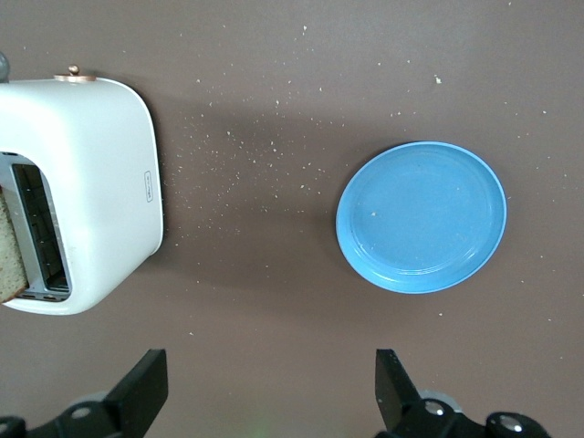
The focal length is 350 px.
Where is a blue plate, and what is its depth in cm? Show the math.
Location: (422, 210)
Opposite edges: (337, 217), (505, 217)
Size in pixels = 505 - 337 = 168 px
Physical size: about 19.7 cm
Depth = focal length * physical size / size in pixels = 350 * 19.7 / 168 = 41.0 cm
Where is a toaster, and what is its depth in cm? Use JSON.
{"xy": [79, 182], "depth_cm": 30.6}
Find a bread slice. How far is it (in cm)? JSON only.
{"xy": [13, 276], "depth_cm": 33.4}
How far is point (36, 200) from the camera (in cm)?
32.0
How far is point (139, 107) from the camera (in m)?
0.398
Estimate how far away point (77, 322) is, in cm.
57.7
